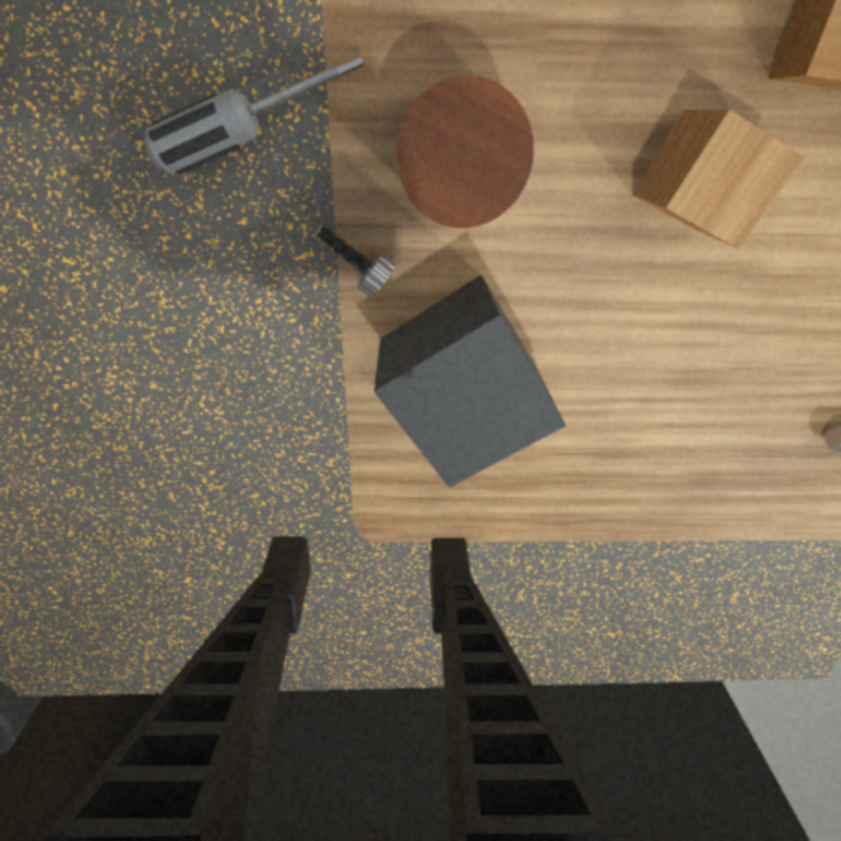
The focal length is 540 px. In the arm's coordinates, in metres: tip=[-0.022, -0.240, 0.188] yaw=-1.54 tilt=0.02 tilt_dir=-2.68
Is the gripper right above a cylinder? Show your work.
Cylinder: pixel (464, 152)
Where the gripper would land: (386, 359)
Offset right in the image: about 0.030 m
Offset up in the image: about 0.099 m
Image right, in the arm's axes = (cos(yaw), sin(yaw)) = (cos(-1.54), sin(-1.54)) = (0.031, -1.000)
Image up, in the arm's axes = (-sin(yaw), cos(yaw)) = (1.000, 0.031)
Move = offset right * image right + offset up * image up = 0.030 * (0.031, -1.000) + 0.099 * (1.000, 0.031) = (0.100, -0.027) m
Goal = tip + move = (-0.022, -0.240) + (0.100, -0.027) = (0.078, -0.267) m
Distance to move = sqrt(0.100^2 + (-0.027)^2) = 0.104 m
Lined up (within 0.02 m)? 0.104 >= 0.02, so no
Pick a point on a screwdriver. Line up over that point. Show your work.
Screwdriver: pixel (221, 123)
Where the gripper would land: (386, 359)
Offset right in the image: about -0.061 m
Offset up in the image: about 0.105 m
Image right, in the arm's axes = (cos(yaw), sin(yaw)) = (cos(-1.54), sin(-1.54)) = (0.031, -1.000)
Image up, in the arm's axes = (-sin(yaw), cos(yaw)) = (1.000, 0.031)
Move = offset right * image right + offset up * image up = -0.061 * (0.031, -1.000) + 0.105 * (1.000, 0.031) = (0.103, 0.064) m
Goal = tip + move = (-0.022, -0.240) + (0.103, 0.064) = (0.081, -0.176) m
Distance to move = sqrt(0.103^2 + 0.064^2) = 0.121 m
Lined up to begin with (within 0.02 m)? 0.121 >= 0.02, so no
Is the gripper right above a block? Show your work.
Block: pixel (464, 385)
Where the gripper would land: (386, 359)
Offset right in the image: about 0.034 m
Offset up in the image: about 0.014 m (measured in the arm's xy plane; from this camera angle, the point appears below the landing spot)
Image right, in the arm's axes = (cos(yaw), sin(yaw)) = (cos(-1.54), sin(-1.54)) = (0.031, -1.000)
Image up, in the arm's axes = (-sin(yaw), cos(yaw)) = (1.000, 0.031)
Move = offset right * image right + offset up * image up = 0.034 * (0.031, -1.000) + 0.014 * (1.000, 0.031) = (0.015, -0.034) m
Goal = tip + move = (-0.022, -0.240) + (0.015, -0.034) = (-0.007, -0.274) m
Distance to move = sqrt(0.015^2 + (-0.034)^2) = 0.037 m
Lined up (within 0.02 m)? 0.037 >= 0.02, so no
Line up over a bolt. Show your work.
Bolt: pixel (361, 262)
Where the gripper would land: (386, 359)
Offset right in the image: about -0.010 m
Offset up in the image: about 0.051 m
Image right, in the arm's axes = (cos(yaw), sin(yaw)) = (cos(-1.54), sin(-1.54)) = (0.031, -1.000)
Image up, in the arm's axes = (-sin(yaw), cos(yaw)) = (1.000, 0.031)
Move = offset right * image right + offset up * image up = -0.010 * (0.031, -1.000) + 0.051 * (1.000, 0.031) = (0.051, 0.012) m
Goal = tip + move = (-0.022, -0.240) + (0.051, 0.012) = (0.029, -0.228) m
Distance to move = sqrt(0.051^2 + 0.012^2) = 0.052 m
Lined up to begin with (within 0.02 m)? 0.052 >= 0.02, so no
